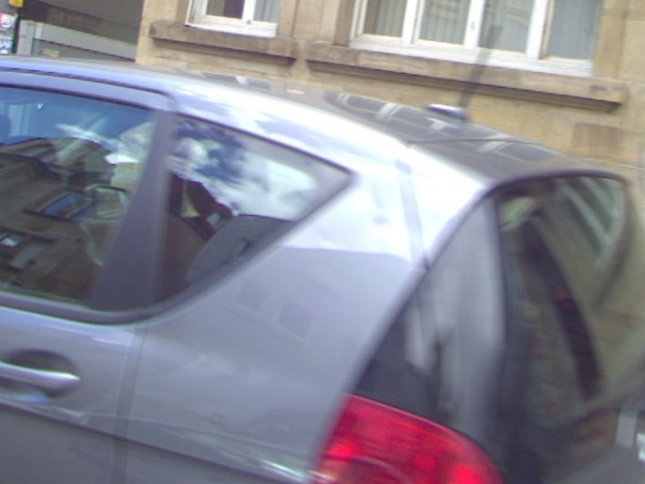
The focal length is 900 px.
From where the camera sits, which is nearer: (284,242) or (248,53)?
(284,242)

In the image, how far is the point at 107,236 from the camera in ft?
12.0

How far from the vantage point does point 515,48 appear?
279 inches

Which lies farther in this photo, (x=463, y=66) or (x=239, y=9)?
(x=239, y=9)

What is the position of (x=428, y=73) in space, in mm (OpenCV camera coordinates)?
(770, -1192, 6535)

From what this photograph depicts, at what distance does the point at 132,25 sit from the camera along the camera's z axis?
18829mm

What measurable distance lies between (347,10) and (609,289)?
17.2 feet

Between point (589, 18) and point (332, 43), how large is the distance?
1.97 m

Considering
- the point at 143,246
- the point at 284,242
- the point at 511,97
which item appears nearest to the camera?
the point at 284,242

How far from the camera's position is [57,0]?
16.5 metres

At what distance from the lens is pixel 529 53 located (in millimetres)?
6541

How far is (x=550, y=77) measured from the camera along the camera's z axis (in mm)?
6492

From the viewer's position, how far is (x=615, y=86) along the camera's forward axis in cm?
590

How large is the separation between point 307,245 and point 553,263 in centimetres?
135

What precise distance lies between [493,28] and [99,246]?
4.52 m

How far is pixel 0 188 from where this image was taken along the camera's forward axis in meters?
2.14

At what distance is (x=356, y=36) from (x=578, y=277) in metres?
5.31

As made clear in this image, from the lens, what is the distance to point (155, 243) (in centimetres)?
351

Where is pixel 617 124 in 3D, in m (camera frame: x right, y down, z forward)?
(1.95, -0.76, 6.00)

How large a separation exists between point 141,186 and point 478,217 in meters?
0.63

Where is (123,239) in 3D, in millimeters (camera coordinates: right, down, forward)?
(-799, -15, 3579)

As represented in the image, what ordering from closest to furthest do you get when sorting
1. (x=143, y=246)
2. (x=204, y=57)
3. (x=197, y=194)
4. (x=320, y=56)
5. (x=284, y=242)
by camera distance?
(x=197, y=194) → (x=284, y=242) → (x=143, y=246) → (x=320, y=56) → (x=204, y=57)
